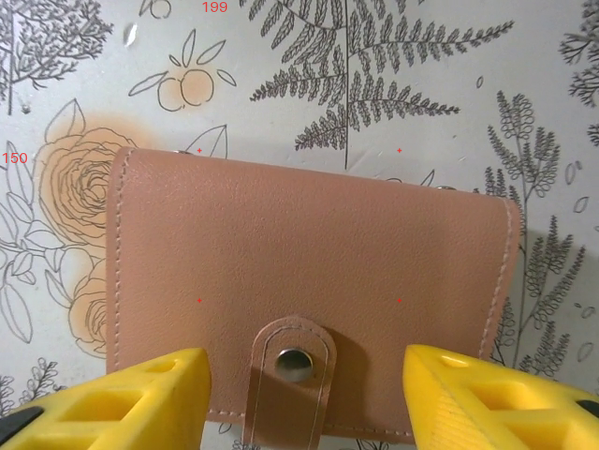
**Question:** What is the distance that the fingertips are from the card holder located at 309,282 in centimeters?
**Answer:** 2.1 centimeters

